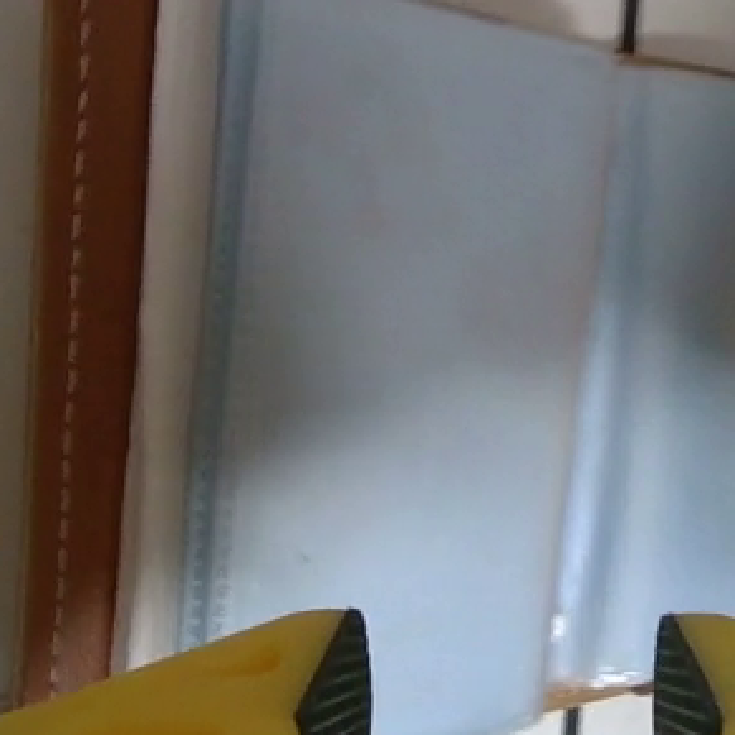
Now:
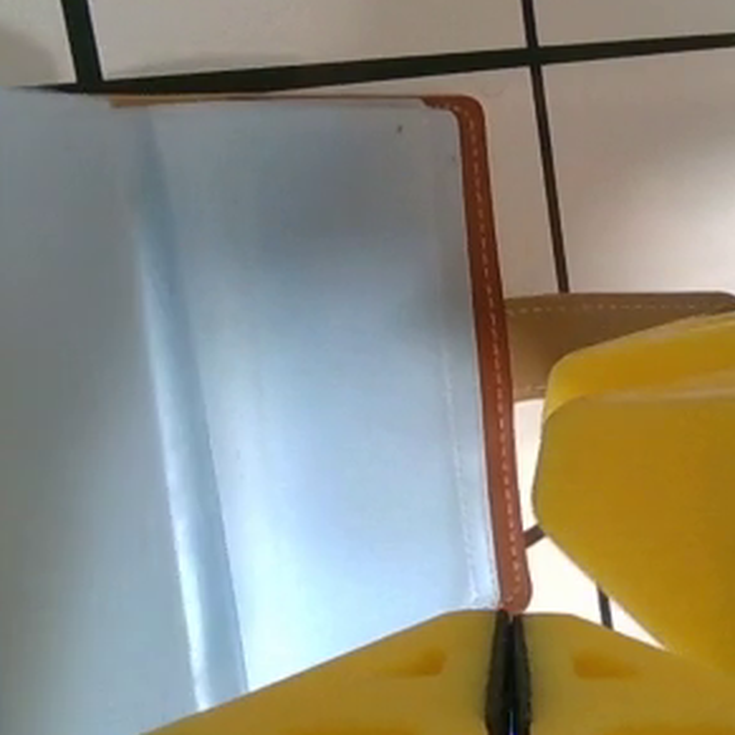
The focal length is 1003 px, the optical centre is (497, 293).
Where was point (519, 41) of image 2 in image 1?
out of view
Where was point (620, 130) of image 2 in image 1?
out of view
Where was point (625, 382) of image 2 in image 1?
out of view
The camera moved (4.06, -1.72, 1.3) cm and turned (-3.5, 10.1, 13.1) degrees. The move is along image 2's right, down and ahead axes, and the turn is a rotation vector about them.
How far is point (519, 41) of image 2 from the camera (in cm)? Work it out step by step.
Same point in image 1: out of view, so can't triangulate
Depth by eye ≈ 20.9 cm
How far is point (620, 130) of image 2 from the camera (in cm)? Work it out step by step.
Same point in image 1: out of view, so can't triangulate
Depth by eye ≈ 23.6 cm
